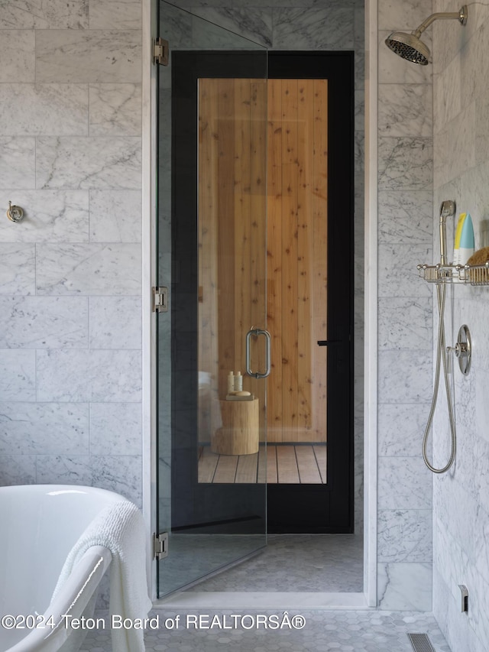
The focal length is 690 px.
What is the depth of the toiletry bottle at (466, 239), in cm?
221.3
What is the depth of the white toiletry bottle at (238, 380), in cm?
321.9
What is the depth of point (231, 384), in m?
3.19
